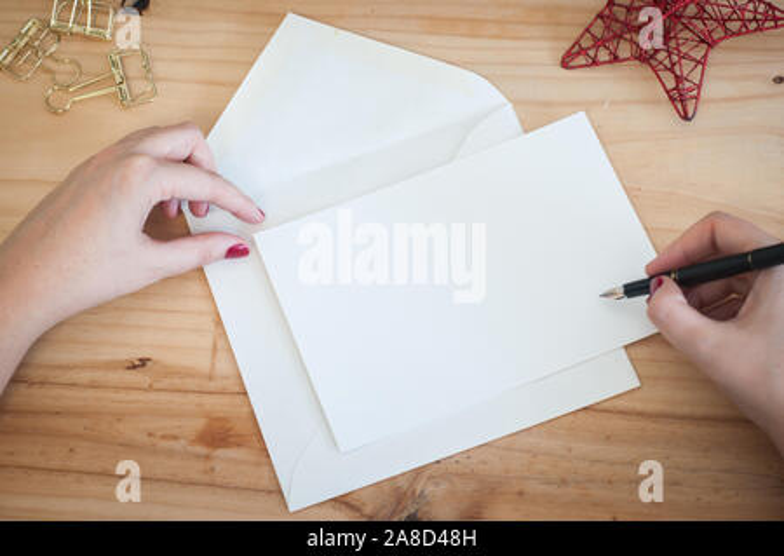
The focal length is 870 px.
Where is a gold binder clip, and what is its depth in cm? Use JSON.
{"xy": [114, 88], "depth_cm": 46.1}
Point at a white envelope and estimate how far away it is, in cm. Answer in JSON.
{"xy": [328, 161], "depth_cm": 44.8}
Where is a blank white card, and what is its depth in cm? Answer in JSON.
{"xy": [460, 281], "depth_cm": 42.4}
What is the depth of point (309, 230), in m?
0.432
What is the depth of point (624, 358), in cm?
41.7
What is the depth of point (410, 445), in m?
0.414
